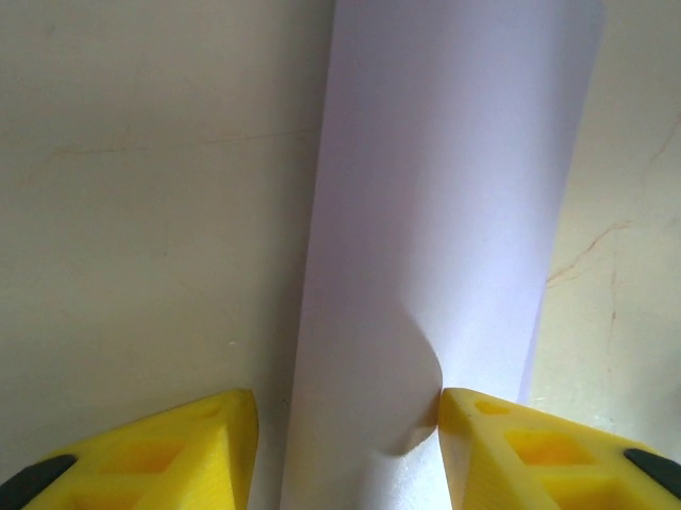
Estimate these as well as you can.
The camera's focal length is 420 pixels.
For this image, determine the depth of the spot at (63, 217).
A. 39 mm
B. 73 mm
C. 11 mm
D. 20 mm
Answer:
B
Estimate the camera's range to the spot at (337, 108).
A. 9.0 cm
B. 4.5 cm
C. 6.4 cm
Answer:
A
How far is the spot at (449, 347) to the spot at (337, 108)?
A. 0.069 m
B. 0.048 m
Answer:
A
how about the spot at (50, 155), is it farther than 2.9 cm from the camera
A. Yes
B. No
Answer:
A
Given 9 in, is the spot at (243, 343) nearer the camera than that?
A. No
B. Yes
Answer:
B
